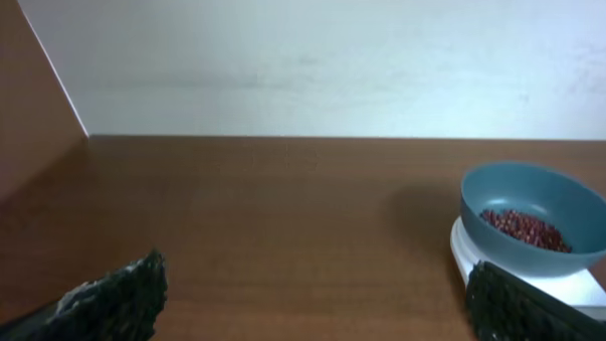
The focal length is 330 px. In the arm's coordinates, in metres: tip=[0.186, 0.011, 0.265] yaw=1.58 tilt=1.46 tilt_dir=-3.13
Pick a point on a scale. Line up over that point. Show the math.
Scale: at (577, 289)
Going straight down, the gripper lands: below the picture
Error right in the picture ≈ 0.299 m
Error up in the picture ≈ 0.178 m
Picture right, in the arm's axes = (cos(yaw), sin(yaw)) = (cos(1.58), sin(1.58)) = (-0.009, 1.000)
Picture up, in the arm's axes = (-sin(yaw), cos(yaw)) = (-1.000, -0.009)
Move = error right × picture right + error up × picture up = 0.299 × (-0.009, 1.000) + 0.178 × (-1.000, -0.009) = (-0.181, 0.297) m
Target = tip + move = (0.186, 0.011) + (-0.181, 0.297) = (0.005, 0.308) m
Length of the move = √((-0.181)² + 0.297²) = 0.348 m
Already lined up (within 0.02 m)? 0.348 ≥ 0.02, so no
